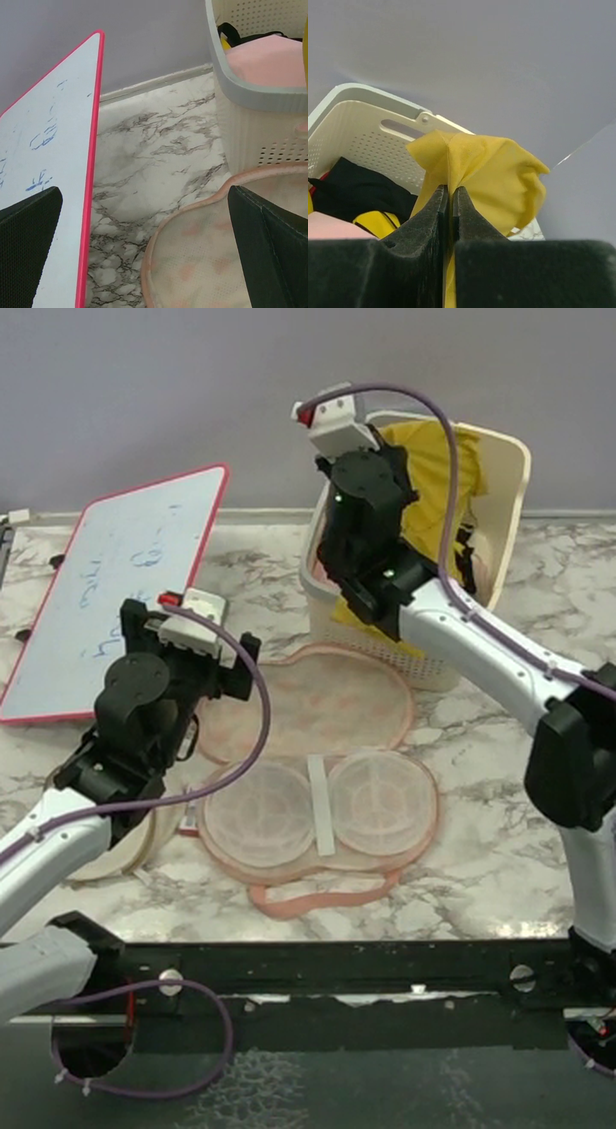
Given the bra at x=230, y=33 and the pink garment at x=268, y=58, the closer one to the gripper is the pink garment.
